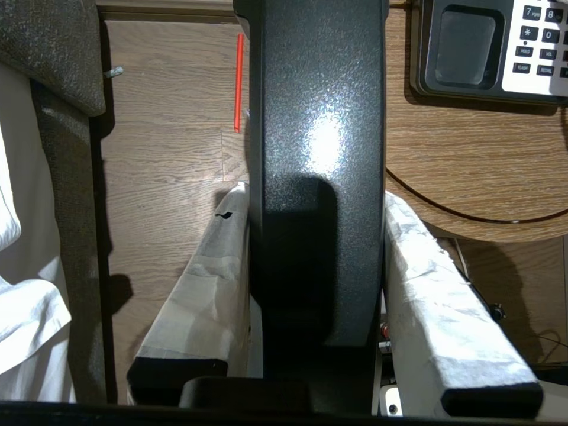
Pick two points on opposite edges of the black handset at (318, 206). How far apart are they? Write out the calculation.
Physical size ≈ 3.1 cm
Opposite edges: (249, 206), (383, 206)
Size in pixels = 383 - 249 = 134 px
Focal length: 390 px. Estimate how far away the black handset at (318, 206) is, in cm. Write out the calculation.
Depth = focal length * physical size / size in pixels = 390 * 3.1 / 134 = 9.0 cm
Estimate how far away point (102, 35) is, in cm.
86.8
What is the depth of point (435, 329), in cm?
6.0
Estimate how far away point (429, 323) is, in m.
0.061
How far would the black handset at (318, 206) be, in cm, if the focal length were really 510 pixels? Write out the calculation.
Depth = focal length * physical size / size in pixels = 510 * 3.1 / 134 = 11.8 cm
